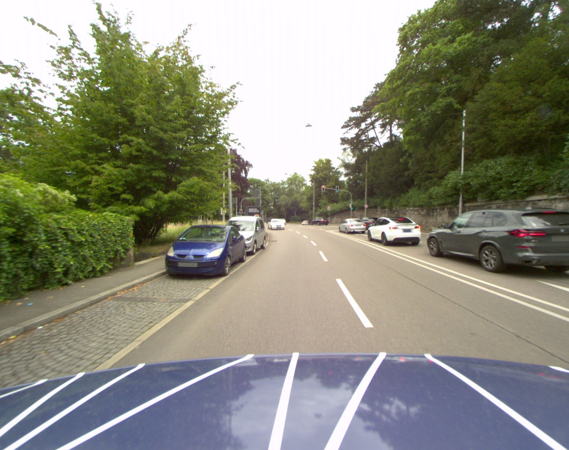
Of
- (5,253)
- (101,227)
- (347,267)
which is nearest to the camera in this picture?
(5,253)

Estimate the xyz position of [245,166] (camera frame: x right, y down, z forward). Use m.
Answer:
(-8.89, -13.60, 60.83)

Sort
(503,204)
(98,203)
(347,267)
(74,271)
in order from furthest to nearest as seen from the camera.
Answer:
(503,204) → (98,203) → (347,267) → (74,271)

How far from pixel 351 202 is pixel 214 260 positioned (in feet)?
128

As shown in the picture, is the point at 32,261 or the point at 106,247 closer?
the point at 32,261

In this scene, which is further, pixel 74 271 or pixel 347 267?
pixel 347 267

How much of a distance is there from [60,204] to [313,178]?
55.6 m

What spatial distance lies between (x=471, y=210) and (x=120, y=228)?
2040 cm

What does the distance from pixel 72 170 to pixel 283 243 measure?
1217cm

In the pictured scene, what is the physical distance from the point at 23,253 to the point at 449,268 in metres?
10.7

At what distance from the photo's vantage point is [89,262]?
634 cm

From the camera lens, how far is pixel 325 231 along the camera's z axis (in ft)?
97.3

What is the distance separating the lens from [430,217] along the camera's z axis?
912 inches

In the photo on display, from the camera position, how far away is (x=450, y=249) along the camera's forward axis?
28.1ft

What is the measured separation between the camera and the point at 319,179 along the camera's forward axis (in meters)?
57.0

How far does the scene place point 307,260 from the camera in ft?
35.3

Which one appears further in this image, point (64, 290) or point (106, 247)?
point (106, 247)

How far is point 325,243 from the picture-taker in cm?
1735

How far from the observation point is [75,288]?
6122 millimetres

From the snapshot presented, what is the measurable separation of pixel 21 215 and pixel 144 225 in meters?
9.66

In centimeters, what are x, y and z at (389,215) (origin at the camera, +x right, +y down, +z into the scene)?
(1475, -128, 3511)

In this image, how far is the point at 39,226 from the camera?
17.6ft

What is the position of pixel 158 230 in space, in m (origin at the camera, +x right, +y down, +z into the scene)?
(-6.66, 0.31, 14.10)
